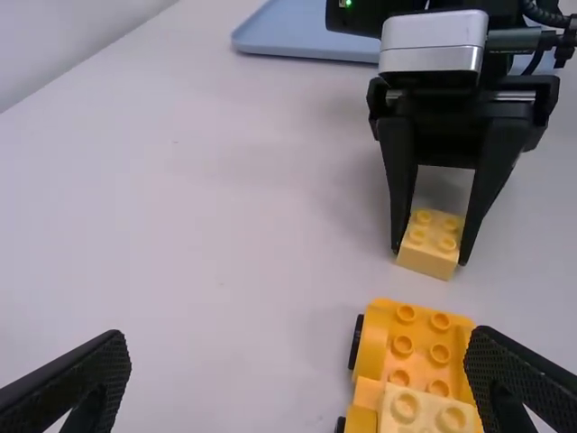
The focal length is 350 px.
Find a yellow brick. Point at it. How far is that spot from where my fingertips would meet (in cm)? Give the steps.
Where the fingertips would meet: pixel (298, 347), depth ≈ 9.5 cm
Yellow brick: pixel (431, 239), depth ≈ 20.5 cm
Ahead = object depth − fingertip depth = 20.5 − 9.5 = 11.0 cm
Right of the fingertips ≈ 7.8 cm
Down from the fingertips ≈ -2.3 cm
Total distance = √(ahead² + right² + down²) = √(11.0² + 7.8² + (-2.3)²) = 13.7 cm
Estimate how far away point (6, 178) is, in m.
0.287
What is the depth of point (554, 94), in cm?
18.4
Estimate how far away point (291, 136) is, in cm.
31.4
